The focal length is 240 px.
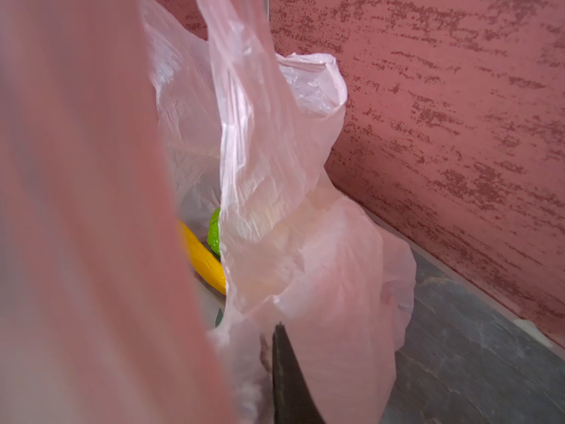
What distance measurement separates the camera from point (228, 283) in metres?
0.121

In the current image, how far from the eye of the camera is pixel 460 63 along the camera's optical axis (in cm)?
27.3

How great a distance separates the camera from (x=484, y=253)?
0.345 m

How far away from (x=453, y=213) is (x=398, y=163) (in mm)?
96

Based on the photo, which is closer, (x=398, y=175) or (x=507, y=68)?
(x=507, y=68)

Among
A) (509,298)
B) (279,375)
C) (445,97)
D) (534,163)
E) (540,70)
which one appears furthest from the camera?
(509,298)

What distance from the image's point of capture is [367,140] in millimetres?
403

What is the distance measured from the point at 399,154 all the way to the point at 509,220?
0.473 ft

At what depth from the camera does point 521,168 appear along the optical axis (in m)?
0.277

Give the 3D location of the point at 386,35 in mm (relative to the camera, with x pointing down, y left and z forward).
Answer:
(-212, -132, 314)

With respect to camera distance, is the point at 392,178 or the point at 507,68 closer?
the point at 507,68

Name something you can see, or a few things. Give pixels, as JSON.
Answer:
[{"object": "green round fruit", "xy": [214, 233]}, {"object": "banana", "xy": [205, 262]}]

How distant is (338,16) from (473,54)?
0.183 m

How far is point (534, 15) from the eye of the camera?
0.734 ft

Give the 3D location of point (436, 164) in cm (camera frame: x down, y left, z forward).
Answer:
(-6.0, -20.4, 33.9)

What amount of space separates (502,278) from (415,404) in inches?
7.90

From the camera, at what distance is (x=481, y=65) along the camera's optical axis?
0.862ft

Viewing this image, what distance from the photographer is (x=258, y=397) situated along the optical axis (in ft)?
0.267
